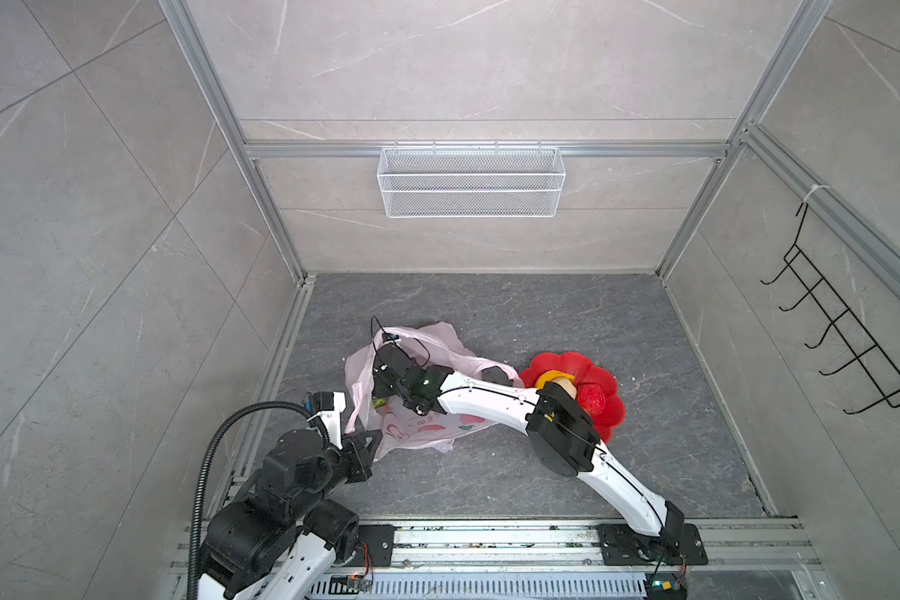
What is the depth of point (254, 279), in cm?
102.1
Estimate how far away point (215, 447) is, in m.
0.471
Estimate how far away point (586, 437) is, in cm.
60.1
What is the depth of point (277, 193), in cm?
105.1
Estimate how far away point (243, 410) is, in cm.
50.3
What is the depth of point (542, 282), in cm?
121.5
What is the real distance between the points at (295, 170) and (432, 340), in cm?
60.6
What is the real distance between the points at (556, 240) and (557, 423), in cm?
69.9
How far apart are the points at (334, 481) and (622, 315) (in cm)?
90.6
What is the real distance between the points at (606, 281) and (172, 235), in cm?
112.5
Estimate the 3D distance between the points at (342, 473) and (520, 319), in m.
0.687
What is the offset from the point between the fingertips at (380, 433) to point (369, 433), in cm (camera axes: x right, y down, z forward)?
-1.1, -1.0, -2.9
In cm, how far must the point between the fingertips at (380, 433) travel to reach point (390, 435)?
7.1
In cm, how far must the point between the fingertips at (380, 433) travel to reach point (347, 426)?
7.2
